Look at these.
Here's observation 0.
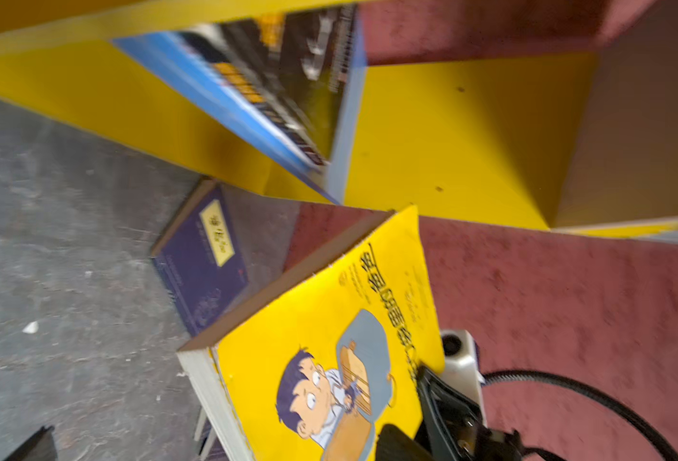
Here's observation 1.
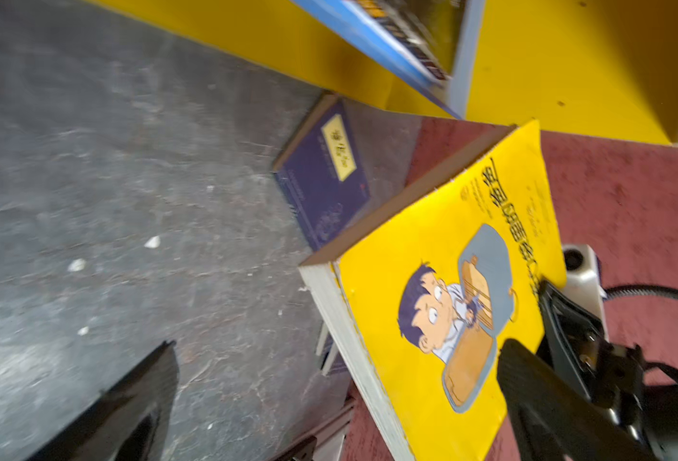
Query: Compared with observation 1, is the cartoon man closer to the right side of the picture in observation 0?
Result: no
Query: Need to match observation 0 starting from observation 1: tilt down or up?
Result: up
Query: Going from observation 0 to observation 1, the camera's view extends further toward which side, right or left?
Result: left
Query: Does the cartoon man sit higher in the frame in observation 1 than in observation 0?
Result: yes
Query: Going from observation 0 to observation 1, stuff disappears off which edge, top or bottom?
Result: top
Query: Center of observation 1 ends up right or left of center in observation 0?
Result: left
